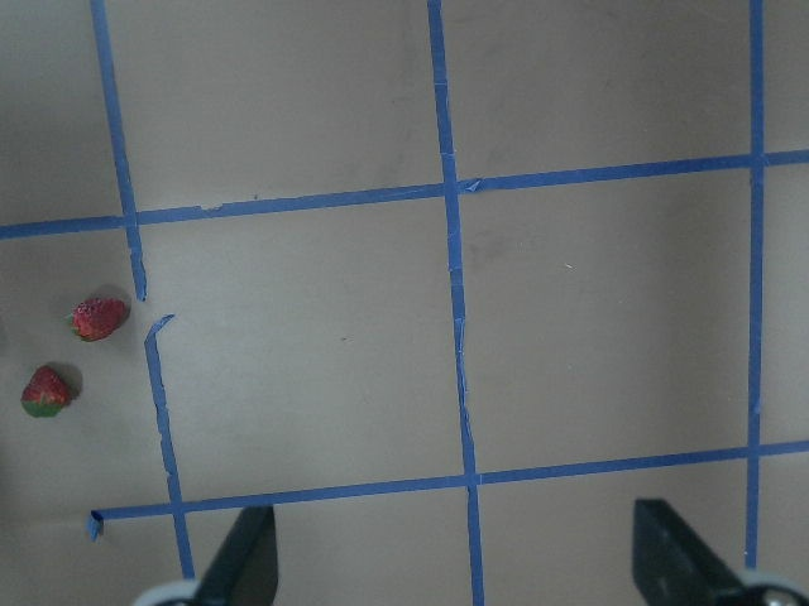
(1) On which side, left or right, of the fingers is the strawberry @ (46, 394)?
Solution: left
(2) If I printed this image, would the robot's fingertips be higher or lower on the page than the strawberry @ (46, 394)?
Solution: lower
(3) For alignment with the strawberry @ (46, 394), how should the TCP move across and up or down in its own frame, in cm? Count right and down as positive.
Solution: (-28.7, 3.9)
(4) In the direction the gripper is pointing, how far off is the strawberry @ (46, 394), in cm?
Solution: 27.6
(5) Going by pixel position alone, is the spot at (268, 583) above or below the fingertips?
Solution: below
